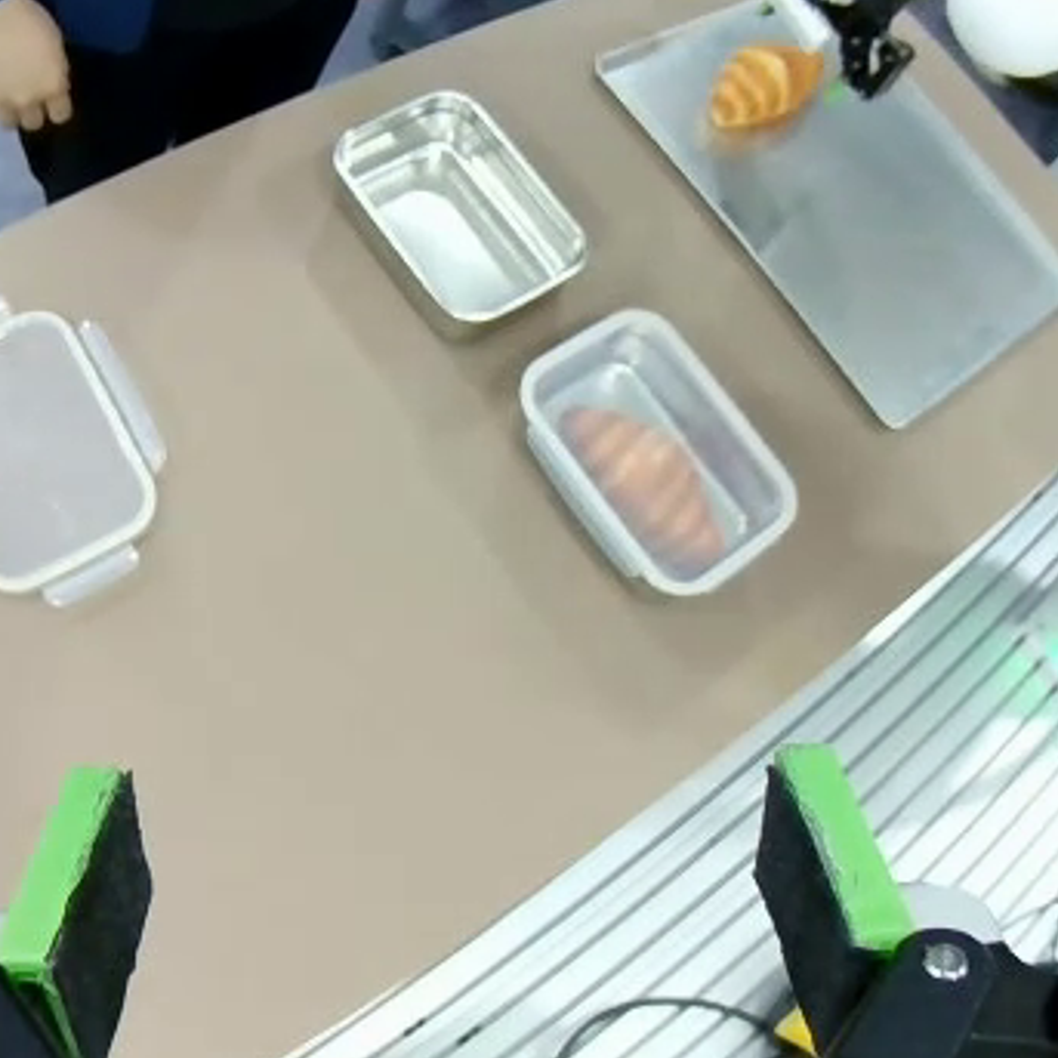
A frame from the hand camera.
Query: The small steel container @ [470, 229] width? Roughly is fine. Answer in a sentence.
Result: The real width of the small steel container @ [470, 229] is roughly 7 in.
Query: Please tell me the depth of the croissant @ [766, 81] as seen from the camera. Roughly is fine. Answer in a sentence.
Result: The estimated depth of the croissant @ [766, 81] from the camera is 36 in.
